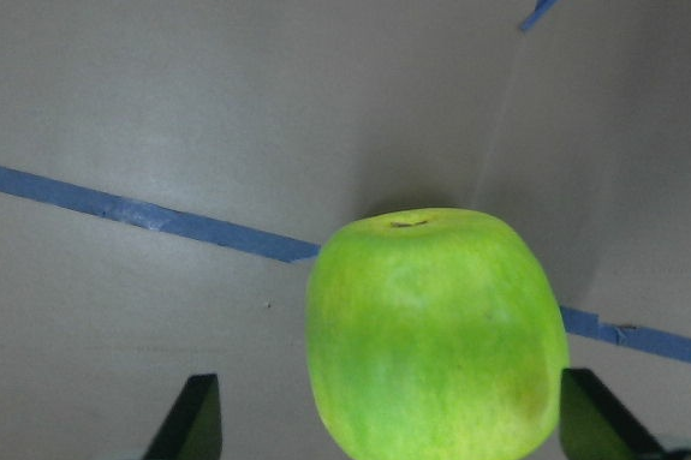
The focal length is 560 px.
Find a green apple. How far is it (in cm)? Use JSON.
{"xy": [436, 339], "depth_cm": 14.4}
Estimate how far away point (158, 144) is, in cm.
20.9
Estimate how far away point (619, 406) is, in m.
0.123
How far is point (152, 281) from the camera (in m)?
0.220
